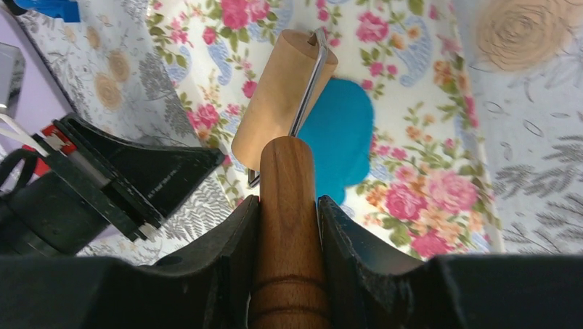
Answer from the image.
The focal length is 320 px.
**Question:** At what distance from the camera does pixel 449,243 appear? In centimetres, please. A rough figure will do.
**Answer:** Close to 23 cm.

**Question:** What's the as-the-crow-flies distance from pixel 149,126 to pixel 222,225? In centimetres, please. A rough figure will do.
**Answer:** It's about 26 cm.

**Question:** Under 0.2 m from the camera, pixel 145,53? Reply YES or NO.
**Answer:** NO

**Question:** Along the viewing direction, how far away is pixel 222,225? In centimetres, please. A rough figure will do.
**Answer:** 10 cm, roughly.

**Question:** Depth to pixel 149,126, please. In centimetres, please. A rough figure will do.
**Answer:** 33 cm or so.

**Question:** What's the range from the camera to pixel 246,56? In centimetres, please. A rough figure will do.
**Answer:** 24 cm, roughly.

